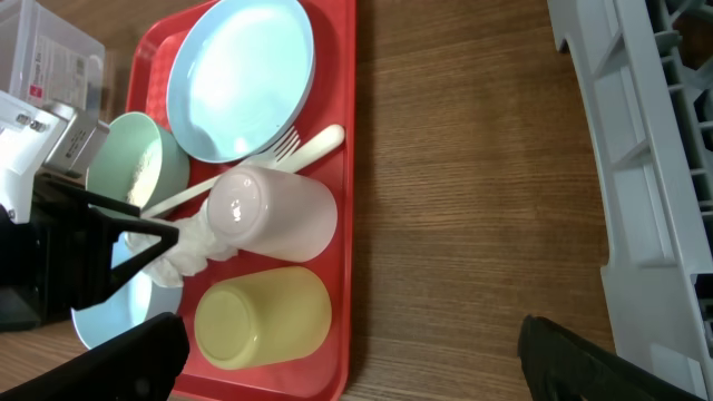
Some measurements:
The span of the yellow cup at [263, 313] along its longest direction is 10.0 cm.
